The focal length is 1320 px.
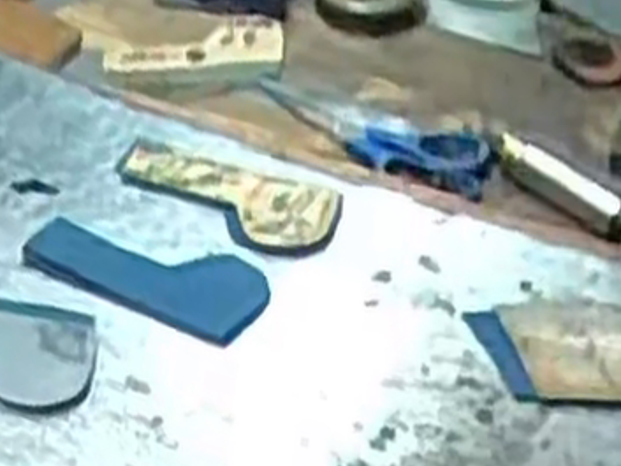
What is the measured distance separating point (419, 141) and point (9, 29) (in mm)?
289

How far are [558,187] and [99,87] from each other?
0.298m

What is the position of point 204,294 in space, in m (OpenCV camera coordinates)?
(-0.056, 0.032, 0.692)

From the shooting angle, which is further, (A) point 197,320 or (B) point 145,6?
(B) point 145,6

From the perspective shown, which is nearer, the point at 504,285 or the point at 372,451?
the point at 372,451

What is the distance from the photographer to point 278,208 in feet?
2.439

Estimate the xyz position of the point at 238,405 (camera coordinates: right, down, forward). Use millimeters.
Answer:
(-35, 85, 646)

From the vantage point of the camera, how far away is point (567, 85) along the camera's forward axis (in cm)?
89.6

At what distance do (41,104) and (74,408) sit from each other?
0.838 feet

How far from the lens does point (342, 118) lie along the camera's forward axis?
2.790 ft

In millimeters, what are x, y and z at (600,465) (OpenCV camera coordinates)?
(133, 107, 610)

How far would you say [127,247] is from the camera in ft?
2.373

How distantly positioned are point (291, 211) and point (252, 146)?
0.082m

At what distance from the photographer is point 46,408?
629mm

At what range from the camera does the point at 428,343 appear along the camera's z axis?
673 mm

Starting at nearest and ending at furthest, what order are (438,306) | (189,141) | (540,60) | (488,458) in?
1. (488,458)
2. (438,306)
3. (189,141)
4. (540,60)

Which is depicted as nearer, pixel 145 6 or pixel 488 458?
pixel 488 458

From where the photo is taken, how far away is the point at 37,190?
29.78 inches

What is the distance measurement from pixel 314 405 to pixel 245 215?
0.146m

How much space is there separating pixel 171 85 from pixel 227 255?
201mm

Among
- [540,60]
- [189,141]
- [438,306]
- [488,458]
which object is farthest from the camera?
[540,60]

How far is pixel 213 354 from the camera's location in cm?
66.8

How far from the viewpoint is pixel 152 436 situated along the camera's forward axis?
0.620 meters
